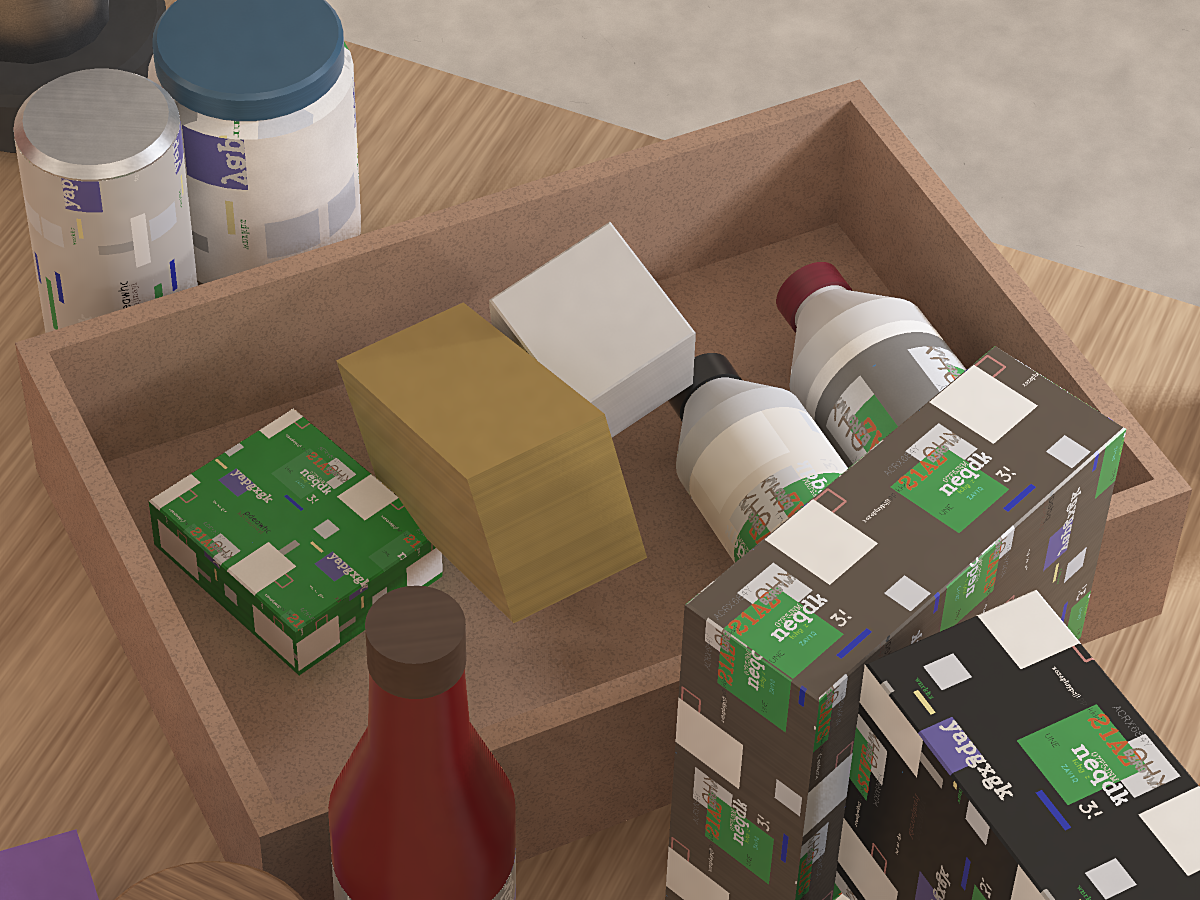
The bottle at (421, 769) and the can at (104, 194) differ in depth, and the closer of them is the bottle.
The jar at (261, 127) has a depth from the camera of 1.3 m.
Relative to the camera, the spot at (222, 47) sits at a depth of 1.3 m.
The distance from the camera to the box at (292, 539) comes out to 1.2 m.
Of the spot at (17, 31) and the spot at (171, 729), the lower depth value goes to the spot at (171, 729).
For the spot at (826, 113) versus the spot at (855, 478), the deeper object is the spot at (826, 113).
